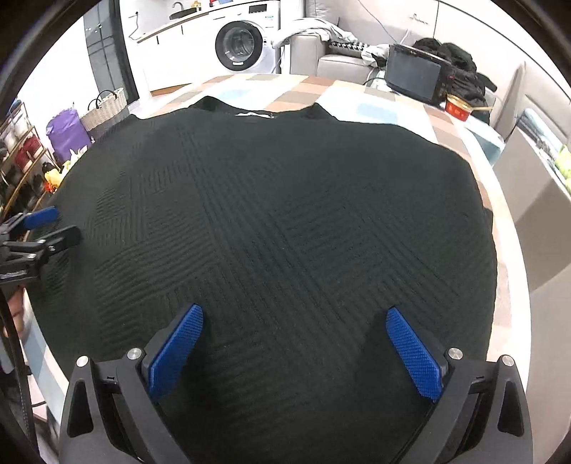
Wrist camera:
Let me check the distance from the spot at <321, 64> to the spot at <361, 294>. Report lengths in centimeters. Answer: Approximately 161.6 centimeters.
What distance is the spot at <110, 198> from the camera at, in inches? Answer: I'd estimate 6.7 inches.
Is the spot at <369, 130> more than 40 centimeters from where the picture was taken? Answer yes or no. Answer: No.
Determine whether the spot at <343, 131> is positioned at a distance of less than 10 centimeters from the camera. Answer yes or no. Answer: No.
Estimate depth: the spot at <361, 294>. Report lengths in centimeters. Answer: About 11.9 centimeters.
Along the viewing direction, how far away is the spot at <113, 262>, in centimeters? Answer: 13.2 centimeters or so.
